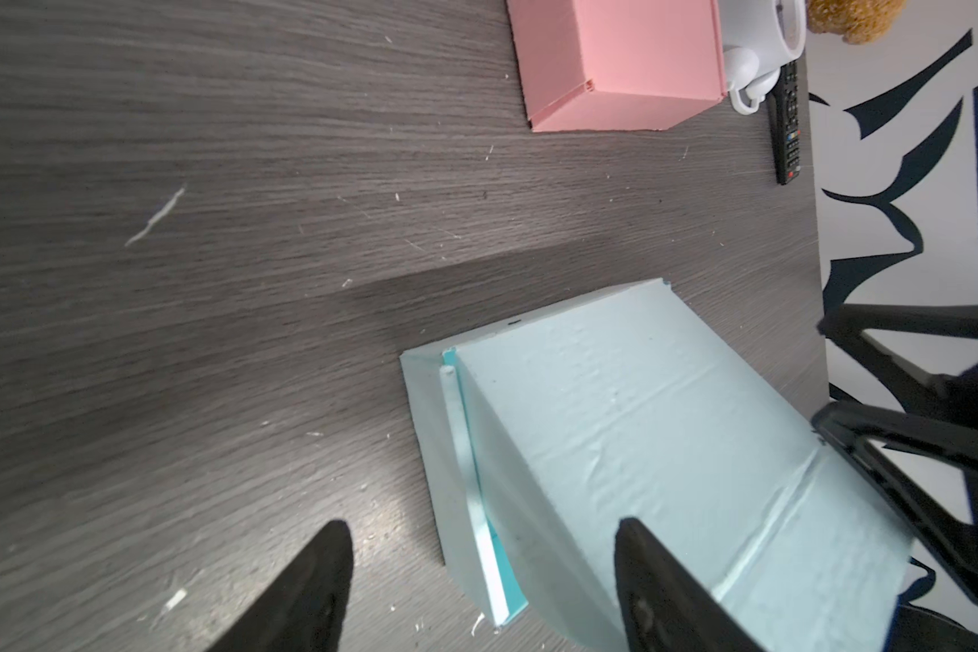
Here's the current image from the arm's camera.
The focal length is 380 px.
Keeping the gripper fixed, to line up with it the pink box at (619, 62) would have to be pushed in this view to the left.
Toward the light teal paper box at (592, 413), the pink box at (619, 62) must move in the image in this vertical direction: down.
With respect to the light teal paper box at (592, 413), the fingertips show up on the left side of the frame.
